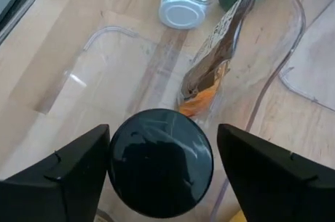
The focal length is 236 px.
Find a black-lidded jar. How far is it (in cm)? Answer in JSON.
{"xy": [159, 162], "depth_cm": 8.7}
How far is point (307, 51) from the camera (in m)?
0.234
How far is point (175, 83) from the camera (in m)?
0.228
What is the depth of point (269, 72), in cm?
22.8
